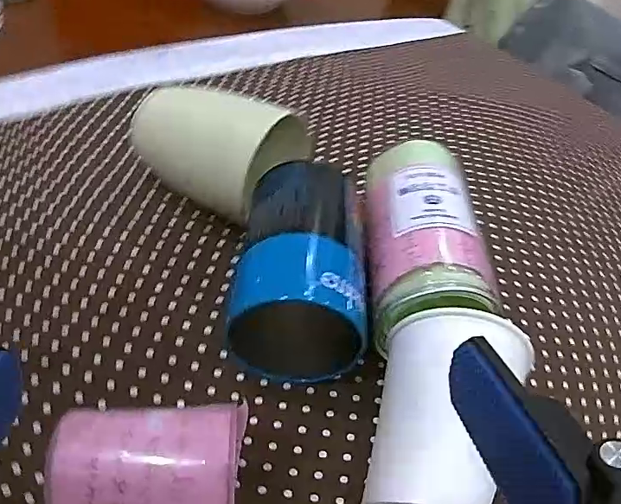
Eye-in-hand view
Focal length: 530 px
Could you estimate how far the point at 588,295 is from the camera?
13.8 inches.
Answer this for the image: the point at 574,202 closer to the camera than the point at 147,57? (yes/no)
Yes.
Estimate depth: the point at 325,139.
17.5 inches.
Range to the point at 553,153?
19.6 inches.
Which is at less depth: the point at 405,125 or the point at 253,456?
The point at 253,456.
